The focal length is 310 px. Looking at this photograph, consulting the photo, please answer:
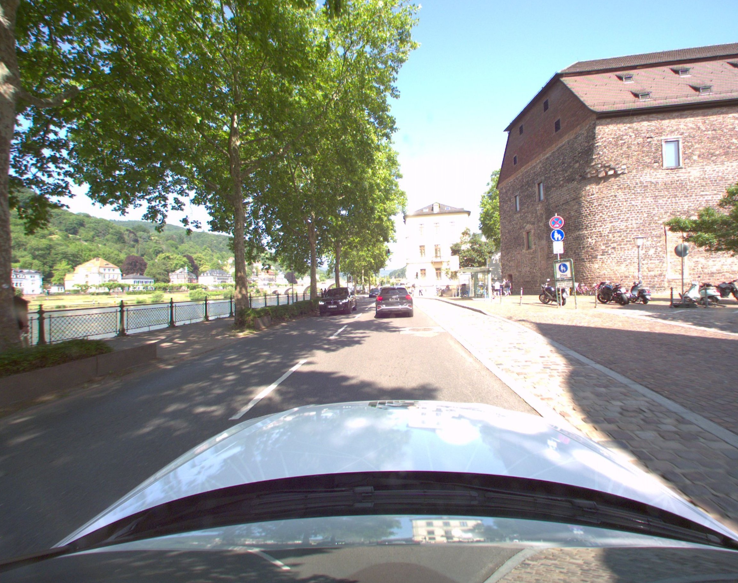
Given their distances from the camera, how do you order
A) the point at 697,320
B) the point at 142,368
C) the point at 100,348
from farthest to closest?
the point at 697,320 > the point at 142,368 > the point at 100,348

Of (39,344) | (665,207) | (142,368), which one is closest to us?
(39,344)

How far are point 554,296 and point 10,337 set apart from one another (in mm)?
18395

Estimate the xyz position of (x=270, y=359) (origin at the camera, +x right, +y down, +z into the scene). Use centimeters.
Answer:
(-226, 154, 736)

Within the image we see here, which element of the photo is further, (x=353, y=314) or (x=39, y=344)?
(x=353, y=314)

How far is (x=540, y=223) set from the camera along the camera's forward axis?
101 feet

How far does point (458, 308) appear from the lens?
57.5 ft

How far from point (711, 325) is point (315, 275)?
75.0ft

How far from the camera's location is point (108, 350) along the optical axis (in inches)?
263

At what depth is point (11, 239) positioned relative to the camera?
5.77m

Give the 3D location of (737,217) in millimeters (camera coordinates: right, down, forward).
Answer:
(17455, -3462, 13421)

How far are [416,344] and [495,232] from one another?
57.3 m

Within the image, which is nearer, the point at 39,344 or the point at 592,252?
the point at 39,344

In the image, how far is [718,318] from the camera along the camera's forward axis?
9.31 meters

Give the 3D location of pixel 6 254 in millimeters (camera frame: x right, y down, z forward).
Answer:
(-6180, -642, 5713)

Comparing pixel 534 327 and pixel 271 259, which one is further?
pixel 271 259

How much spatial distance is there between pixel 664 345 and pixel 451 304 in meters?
15.2

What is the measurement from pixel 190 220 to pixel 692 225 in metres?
26.5

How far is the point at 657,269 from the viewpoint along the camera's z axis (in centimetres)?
2205

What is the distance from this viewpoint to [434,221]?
5377cm

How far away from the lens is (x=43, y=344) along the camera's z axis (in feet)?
19.7

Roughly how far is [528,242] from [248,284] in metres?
30.6

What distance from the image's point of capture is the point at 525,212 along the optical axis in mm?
33688
